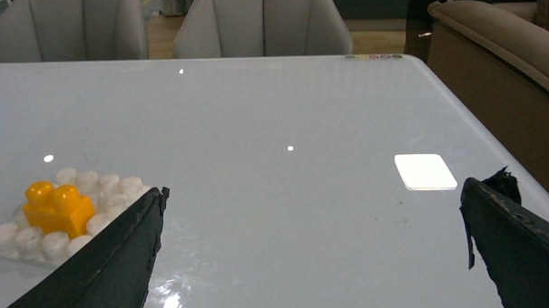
With respect to the fingers, the yellow block seen at (53,209) is located on the left.
As far as I can tell, the yellow block seen at (53,209) is 38.4 centimetres from the camera.
